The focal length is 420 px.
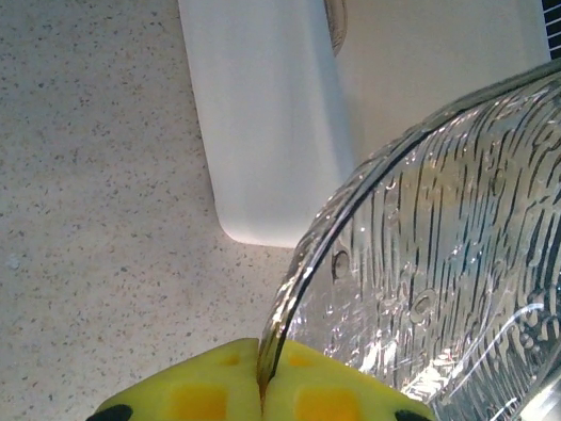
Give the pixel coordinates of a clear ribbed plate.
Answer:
[448, 255]

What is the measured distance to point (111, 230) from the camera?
0.30 meters

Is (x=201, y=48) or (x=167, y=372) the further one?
(x=201, y=48)

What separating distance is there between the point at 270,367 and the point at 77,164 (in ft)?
0.87

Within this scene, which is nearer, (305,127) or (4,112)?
(305,127)

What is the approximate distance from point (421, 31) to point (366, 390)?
17.38 inches

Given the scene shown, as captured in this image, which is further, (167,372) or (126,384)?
(126,384)

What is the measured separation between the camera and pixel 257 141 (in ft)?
0.86

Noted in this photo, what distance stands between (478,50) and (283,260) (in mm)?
266

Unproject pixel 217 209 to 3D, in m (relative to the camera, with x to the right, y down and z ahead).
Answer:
(-0.053, -0.001, 0.343)

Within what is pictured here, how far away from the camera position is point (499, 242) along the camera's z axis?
5.84 inches

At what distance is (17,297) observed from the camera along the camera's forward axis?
0.26 m

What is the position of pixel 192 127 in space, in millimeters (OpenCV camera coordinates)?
(-74, -69, 343)

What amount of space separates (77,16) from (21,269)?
0.19 meters

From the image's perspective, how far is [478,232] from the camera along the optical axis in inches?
5.58

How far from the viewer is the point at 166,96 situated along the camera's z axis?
0.33 m

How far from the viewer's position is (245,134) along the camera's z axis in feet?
0.90

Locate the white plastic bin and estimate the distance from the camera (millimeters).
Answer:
(267,116), 244 millimeters

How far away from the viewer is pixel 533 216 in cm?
15.0
